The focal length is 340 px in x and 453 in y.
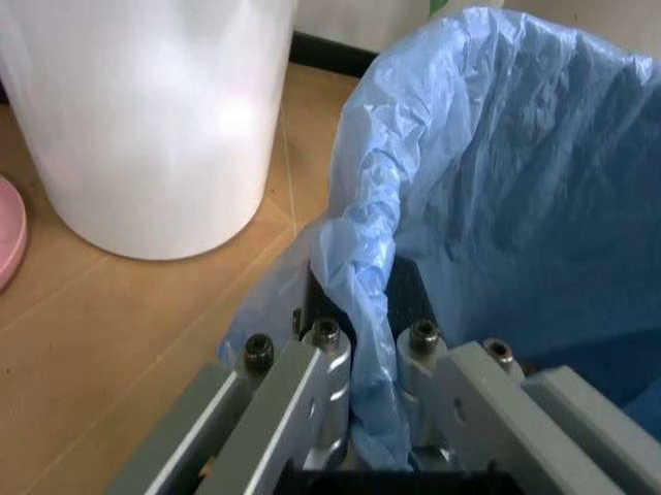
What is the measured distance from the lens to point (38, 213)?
45.3 cm

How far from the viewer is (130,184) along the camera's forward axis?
15.19 inches

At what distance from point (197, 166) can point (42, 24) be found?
0.161m

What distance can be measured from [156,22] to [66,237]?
29.0cm

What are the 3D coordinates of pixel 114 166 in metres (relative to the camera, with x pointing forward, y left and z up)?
(0.372, 0.240, 0.068)

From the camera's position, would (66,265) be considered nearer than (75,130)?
No

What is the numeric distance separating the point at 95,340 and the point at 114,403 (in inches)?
2.64

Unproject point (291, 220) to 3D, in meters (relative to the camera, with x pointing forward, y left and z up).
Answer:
(0.591, 0.064, 0.037)

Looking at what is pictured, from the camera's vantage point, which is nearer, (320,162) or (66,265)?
(66,265)

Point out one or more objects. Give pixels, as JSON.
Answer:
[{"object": "folded bag", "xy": [516, 196]}]

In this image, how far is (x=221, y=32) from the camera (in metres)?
0.322

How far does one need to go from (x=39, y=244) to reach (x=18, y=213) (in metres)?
0.036

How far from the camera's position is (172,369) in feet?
1.309

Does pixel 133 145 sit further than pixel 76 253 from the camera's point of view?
No

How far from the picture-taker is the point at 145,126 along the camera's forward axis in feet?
1.140

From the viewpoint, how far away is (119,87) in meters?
0.320

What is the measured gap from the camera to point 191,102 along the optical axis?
1.143ft

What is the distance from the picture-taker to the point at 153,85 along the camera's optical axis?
324 millimetres
